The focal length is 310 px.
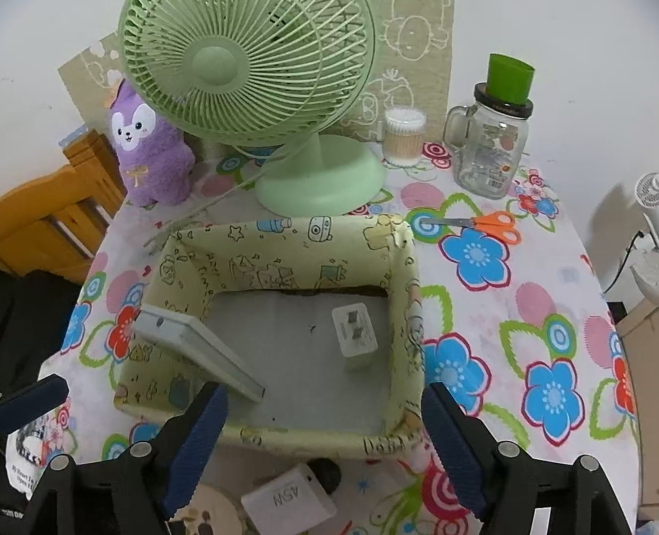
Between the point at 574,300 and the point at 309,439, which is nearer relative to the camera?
the point at 309,439

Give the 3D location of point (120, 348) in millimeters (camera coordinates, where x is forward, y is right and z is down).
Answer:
(289, -245, 86)

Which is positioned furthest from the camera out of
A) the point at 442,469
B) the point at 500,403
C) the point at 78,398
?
the point at 78,398

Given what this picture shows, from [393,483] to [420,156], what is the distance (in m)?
0.402

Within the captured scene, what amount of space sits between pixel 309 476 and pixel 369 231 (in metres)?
0.187

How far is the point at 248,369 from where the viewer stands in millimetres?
212

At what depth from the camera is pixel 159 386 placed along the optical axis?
197 millimetres

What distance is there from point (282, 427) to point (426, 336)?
0.494ft

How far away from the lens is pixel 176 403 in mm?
213

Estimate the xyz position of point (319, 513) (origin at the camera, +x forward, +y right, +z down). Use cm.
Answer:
(16.2, -0.6, 16.9)

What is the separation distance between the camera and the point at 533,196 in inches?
14.45

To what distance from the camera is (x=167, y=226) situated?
1.280ft

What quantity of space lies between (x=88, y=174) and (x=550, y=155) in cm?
84.5

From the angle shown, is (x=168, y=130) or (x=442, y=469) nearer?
(x=442, y=469)

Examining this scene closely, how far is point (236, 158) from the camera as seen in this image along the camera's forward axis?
472 mm

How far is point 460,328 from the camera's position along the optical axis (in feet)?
0.874

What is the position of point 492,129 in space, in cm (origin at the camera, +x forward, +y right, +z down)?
(29.1, 18.4, -16.3)

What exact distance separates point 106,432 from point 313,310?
10.45 inches

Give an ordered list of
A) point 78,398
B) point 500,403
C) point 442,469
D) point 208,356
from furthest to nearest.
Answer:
point 78,398 → point 500,403 → point 442,469 → point 208,356

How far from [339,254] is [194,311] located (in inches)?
5.51

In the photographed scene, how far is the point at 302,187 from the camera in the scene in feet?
1.227

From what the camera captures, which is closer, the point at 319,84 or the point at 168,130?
the point at 319,84

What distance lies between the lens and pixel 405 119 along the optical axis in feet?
1.189
